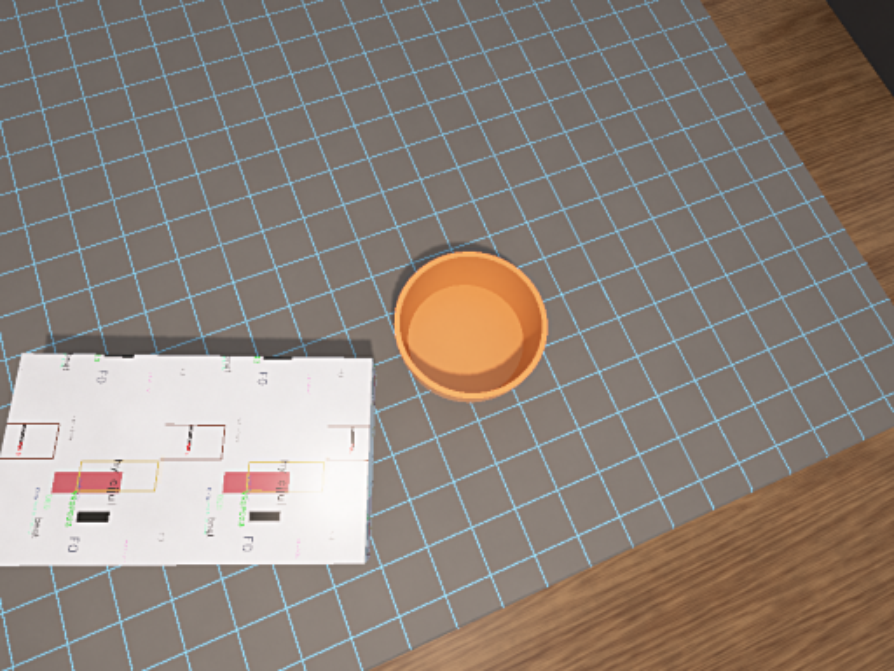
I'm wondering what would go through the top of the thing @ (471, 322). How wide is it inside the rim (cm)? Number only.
10

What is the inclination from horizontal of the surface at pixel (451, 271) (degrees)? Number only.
83

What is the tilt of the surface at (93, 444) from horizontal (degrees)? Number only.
0

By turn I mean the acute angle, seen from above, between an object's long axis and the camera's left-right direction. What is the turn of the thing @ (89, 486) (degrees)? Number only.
0

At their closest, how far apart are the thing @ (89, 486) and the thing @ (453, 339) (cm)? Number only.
2

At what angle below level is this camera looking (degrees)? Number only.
73

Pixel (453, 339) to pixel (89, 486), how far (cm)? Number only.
26

